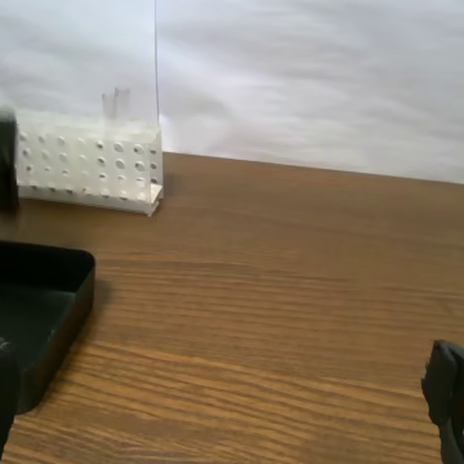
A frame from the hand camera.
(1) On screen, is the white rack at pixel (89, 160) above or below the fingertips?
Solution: The white rack at pixel (89, 160) appears above the fingertips in the image.
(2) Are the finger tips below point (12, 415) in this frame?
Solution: No.
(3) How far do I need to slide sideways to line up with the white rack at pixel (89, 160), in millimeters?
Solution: My estimate is 155 mm to the left.
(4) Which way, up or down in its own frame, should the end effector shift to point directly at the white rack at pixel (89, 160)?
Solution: It's down in the gripper's frame.
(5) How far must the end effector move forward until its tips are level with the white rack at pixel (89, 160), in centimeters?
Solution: That'd be 38.1 cm.
